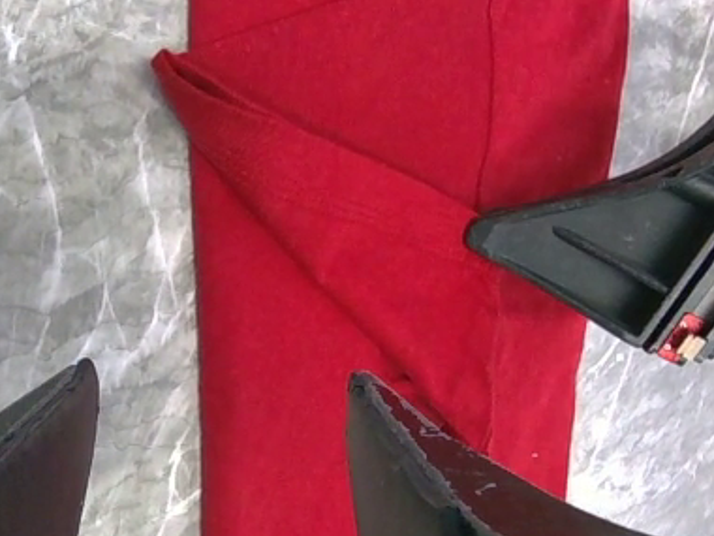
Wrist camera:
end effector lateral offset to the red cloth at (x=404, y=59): 64 millimetres right
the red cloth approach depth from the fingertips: 171 millimetres
